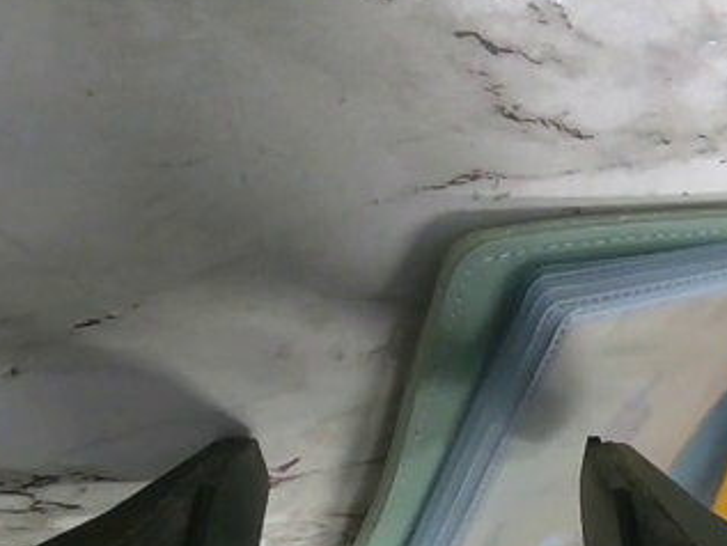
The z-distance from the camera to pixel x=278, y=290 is 0.128 m.
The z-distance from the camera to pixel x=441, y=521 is 0.166 m.
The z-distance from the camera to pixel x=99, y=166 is 0.105 m.
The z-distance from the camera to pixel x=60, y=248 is 0.111 m.
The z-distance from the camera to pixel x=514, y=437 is 0.149 m.
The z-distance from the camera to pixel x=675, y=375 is 0.156 m.
